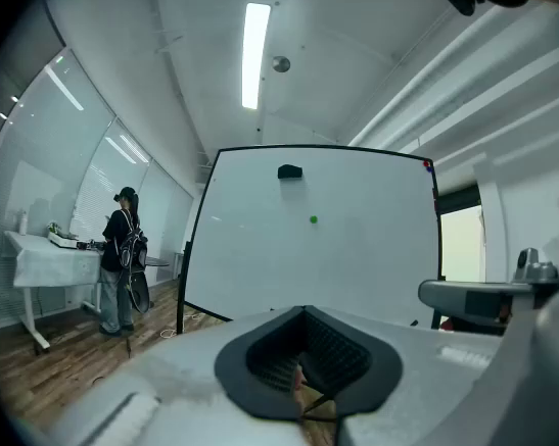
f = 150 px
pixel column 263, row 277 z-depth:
63.9 centimeters
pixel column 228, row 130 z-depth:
262.5 centimeters
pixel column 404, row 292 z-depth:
46.3 centimeters
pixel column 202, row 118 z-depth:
240.9 centimeters
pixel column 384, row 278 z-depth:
50.2 centimeters
